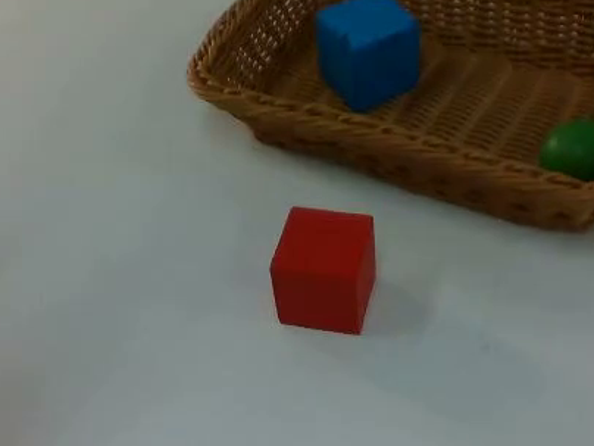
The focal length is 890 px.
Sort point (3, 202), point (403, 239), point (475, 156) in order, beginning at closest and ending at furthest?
1. point (475, 156)
2. point (403, 239)
3. point (3, 202)

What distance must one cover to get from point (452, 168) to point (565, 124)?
0.077 meters

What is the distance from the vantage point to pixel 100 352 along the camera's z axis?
50.5 centimetres

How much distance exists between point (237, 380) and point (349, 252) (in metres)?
0.093

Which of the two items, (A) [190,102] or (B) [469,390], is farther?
(A) [190,102]

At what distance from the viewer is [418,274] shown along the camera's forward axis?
526 millimetres

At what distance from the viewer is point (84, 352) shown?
0.507 metres

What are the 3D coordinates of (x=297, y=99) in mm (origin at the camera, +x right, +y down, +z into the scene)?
(0, -85, 630)

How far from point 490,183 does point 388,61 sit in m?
0.132

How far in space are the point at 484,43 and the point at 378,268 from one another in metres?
0.207

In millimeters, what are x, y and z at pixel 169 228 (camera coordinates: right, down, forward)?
(-82, 4, 573)

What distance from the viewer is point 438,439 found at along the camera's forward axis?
446mm

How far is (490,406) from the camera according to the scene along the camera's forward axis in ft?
1.499

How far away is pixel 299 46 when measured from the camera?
671mm

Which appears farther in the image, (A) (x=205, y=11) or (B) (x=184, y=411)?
(A) (x=205, y=11)

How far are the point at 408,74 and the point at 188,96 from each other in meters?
0.166

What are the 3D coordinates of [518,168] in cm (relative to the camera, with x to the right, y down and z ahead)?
(11.8, -2.8, 48.9)

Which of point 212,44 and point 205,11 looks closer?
point 212,44

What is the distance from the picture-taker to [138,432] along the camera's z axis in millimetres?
464

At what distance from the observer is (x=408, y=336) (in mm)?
494

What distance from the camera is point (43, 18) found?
769mm

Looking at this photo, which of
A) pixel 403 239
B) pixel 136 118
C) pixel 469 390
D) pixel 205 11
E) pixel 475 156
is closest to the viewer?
pixel 469 390

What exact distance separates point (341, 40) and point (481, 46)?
4.71 inches
